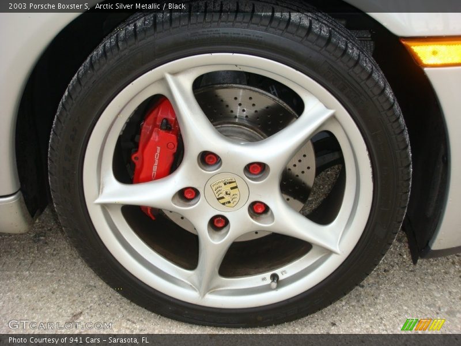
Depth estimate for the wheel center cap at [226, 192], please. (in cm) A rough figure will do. 128 cm
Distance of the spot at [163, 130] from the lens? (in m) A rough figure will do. 1.34 m
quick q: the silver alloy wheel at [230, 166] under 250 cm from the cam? yes
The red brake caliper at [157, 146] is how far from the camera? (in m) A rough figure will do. 1.35 m
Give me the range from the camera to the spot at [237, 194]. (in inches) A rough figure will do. 51 in
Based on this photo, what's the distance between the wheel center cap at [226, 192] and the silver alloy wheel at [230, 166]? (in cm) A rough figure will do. 5 cm
